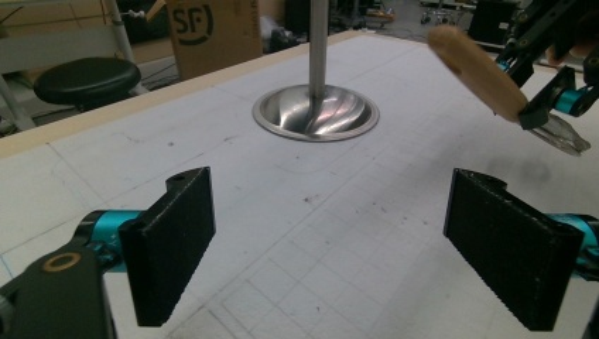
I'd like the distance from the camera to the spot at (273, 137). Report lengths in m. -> 0.320 m.
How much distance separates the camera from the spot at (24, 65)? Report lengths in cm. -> 148.4 cm.
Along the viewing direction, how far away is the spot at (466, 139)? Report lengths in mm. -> 323 mm.
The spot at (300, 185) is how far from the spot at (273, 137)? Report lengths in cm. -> 8.2 cm.
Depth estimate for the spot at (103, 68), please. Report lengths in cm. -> 104.7 cm.
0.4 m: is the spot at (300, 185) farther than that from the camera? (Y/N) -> N.
